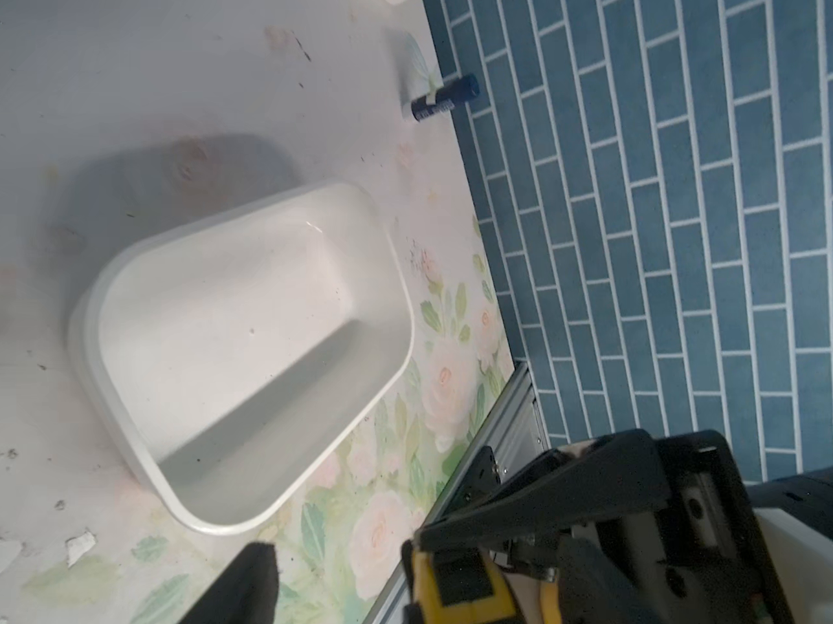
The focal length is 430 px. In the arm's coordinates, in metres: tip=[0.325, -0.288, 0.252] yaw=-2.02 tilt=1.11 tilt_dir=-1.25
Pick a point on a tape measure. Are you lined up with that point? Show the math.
Tape measure: at (462, 597)
Going straight down, the gripper lands at: (42, 461)
Gap right in the picture ~ 0.047 m
Gap up in the picture ~ -0.028 m
Picture right, in the arm's axes = (cos(yaw), sin(yaw)) = (cos(-2.02), sin(-2.02)) = (-0.434, -0.901)
Picture up, in the arm's axes = (-sin(yaw), cos(yaw)) = (0.901, -0.434)
Move = gap right * picture right + gap up * picture up = 0.047 * (-0.434, -0.901) + (-0.028) * (0.901, -0.434) = (-0.046, -0.030) m
New position = tip + move = (0.325, -0.288) + (-0.046, -0.030) = (0.279, -0.318) m
Length of the move = sqrt((-0.046)**2 + (-0.030)**2) = 0.055 m
Lined up (within 0.02 m)? 0.055 >= 0.02, so no
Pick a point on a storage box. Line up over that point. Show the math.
Storage box: at (246, 355)
Going straight down, the gripper lands at: (42, 461)
Gap right in the picture ~ 0.113 m
Gap up in the picture ~ 0.059 m
Picture right, in the arm's axes = (cos(yaw), sin(yaw)) = (cos(-2.02), sin(-2.02)) = (-0.434, -0.901)
Picture up, in the arm's axes = (-sin(yaw), cos(yaw)) = (0.901, -0.434)
Move = gap right * picture right + gap up * picture up = 0.113 * (-0.434, -0.901) + 0.059 * (0.901, -0.434) = (0.004, -0.127) m
New position = tip + move = (0.325, -0.288) + (0.004, -0.127) = (0.329, -0.415) m
Length of the move = sqrt(0.004**2 + (-0.127)**2) = 0.127 m
Lined up before moving (within 0.02 m)? 0.127 >= 0.02, so no
